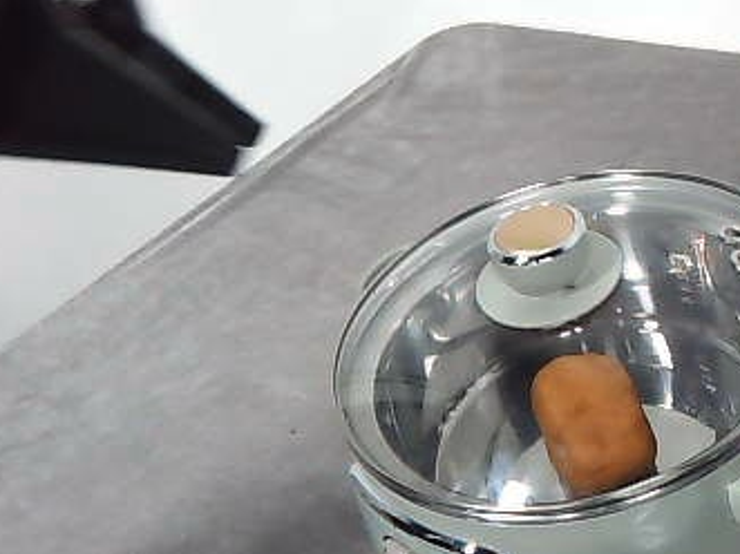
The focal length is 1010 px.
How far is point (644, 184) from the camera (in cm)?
54.2
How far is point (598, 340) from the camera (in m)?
0.571
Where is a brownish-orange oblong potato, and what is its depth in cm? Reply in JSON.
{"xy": [586, 405], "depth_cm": 50.1}
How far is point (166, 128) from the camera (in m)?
0.359
